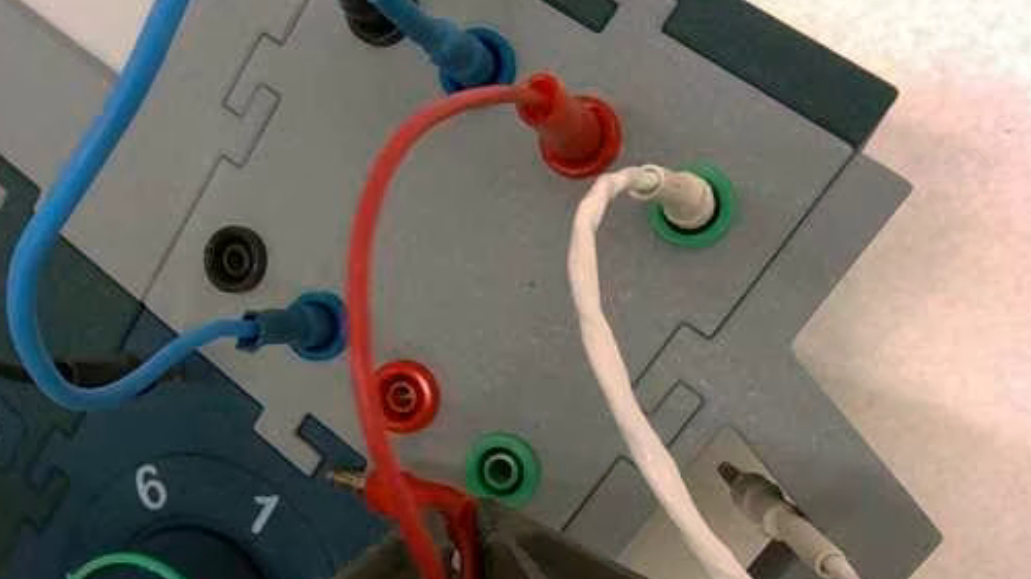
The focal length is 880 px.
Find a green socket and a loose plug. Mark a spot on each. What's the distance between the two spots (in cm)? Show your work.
Green socket: pixel (497, 468), depth: about 16.3 cm
Loose plug: pixel (782, 512), depth: about 14.5 cm
Gap across the image: about 4.6 cm
Depth gap = 16.3 - 14.5 = 1.8 cm
Distance = sqrt(gap across the image^2 + depth gap^2) = sqrt(4.6^2 + 1.8^2) = 4.9 cm
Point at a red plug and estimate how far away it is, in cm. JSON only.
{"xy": [566, 120], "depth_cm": 13.1}
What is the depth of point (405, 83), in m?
0.164
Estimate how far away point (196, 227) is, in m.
0.184
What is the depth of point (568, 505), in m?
0.158
